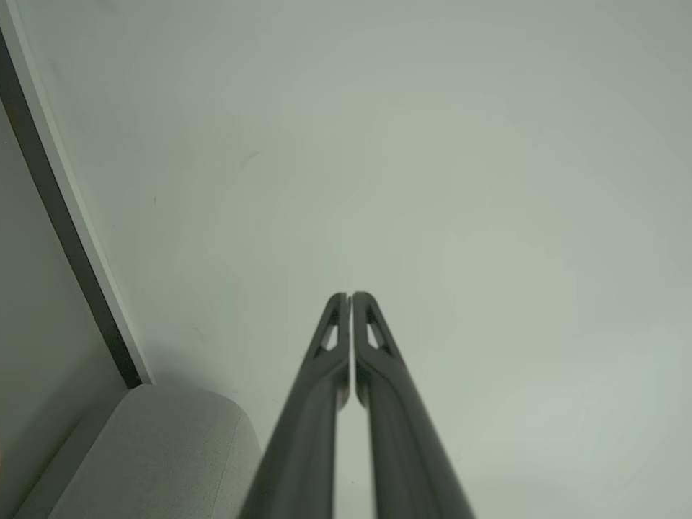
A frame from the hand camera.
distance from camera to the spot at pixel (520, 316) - 71 centimetres
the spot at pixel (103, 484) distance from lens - 50 centimetres
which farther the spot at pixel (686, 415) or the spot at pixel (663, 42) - the spot at pixel (686, 415)
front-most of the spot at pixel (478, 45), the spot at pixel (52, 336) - the spot at pixel (478, 45)
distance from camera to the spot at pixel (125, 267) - 68 centimetres
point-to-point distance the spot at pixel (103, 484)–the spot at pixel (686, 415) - 128 centimetres
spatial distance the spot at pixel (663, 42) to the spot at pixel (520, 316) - 49 centimetres
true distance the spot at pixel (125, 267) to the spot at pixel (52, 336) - 17 centimetres
